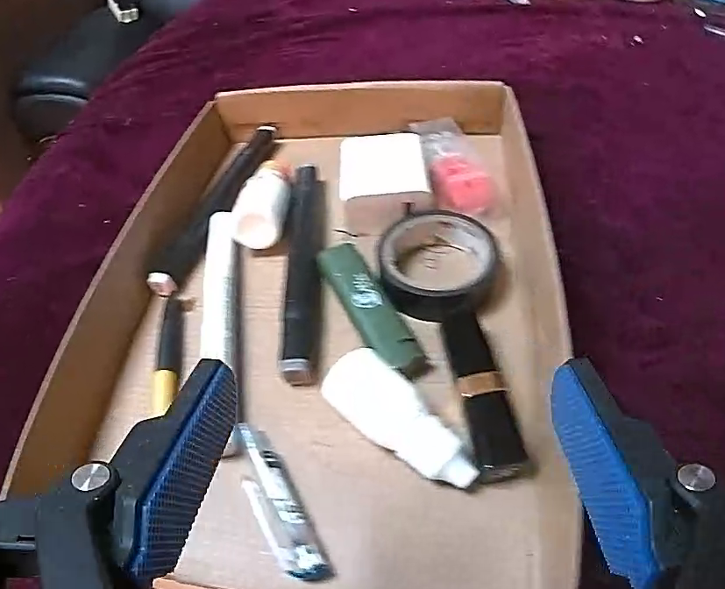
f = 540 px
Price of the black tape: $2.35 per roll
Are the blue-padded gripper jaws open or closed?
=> The gripper jaws are open.
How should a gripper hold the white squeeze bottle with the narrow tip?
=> Grip it gently around its body so that nothing is squeezed out.
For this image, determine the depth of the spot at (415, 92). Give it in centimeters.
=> 31.9 cm
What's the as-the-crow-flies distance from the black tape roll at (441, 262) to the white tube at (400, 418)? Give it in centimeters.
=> 10.1 cm
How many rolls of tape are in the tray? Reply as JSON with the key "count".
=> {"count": 1}
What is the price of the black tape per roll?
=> The black tape costs $2.35 per roll.
